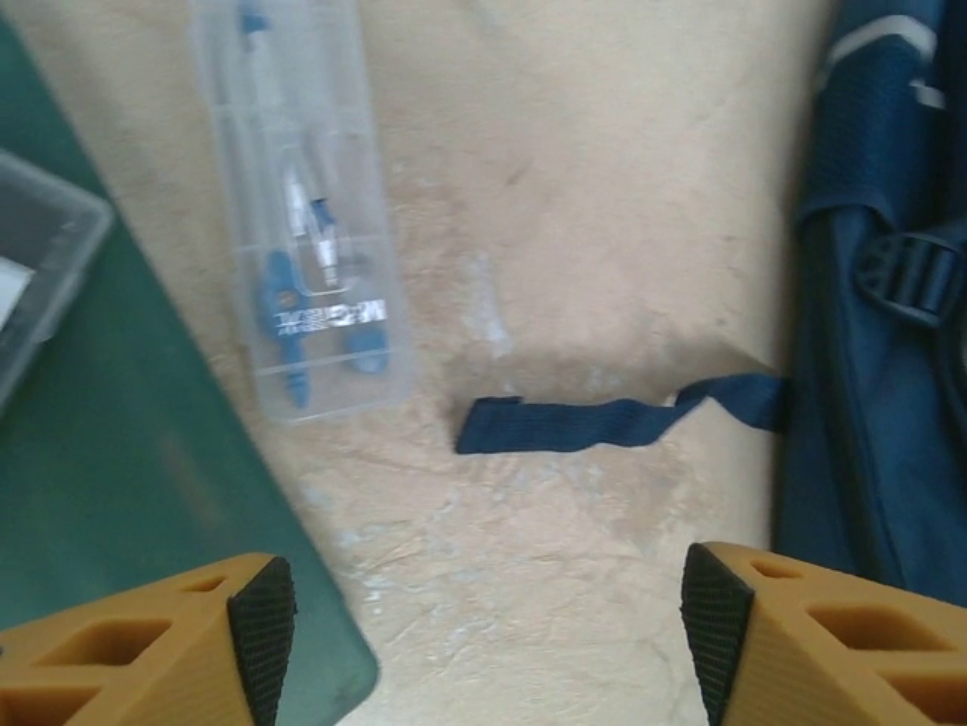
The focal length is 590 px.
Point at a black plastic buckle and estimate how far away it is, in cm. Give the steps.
Location: (911, 273)
Edge pixels: (895, 312), (925, 234)
Span in the image = sqrt((925 - 895)**2 + (312 - 234)**2) = 84 px
Physical span ~ 3.3 cm
Depth = focal length * physical span / span in the image = 590 * 3.3 / 84 = 23.2 cm
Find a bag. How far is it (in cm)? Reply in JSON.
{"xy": [871, 409], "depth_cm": 21.7}
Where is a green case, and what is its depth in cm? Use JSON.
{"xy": [136, 483], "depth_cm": 13.7}
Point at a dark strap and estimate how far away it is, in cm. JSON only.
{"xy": [502, 424], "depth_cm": 18.9}
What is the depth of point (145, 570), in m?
0.137
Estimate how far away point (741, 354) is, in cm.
24.9
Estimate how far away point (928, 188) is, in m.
0.242
